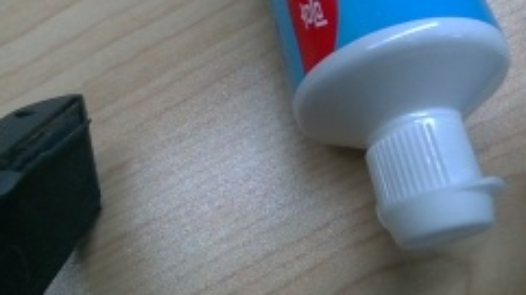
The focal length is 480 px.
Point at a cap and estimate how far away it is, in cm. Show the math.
Position in the image: (435, 206)
Endpoints: (408, 115), (456, 240)
Size in pixels = √((456 - 408)² + (240 - 115)²) = 134 px
Actual size ≈ 2.0 cm
Depth = focal length × actual size / size in pixels = 480 × 2.0 / 134 = 7.2 cm
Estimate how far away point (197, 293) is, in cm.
8.9
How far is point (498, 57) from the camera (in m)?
0.075
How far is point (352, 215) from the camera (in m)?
0.095
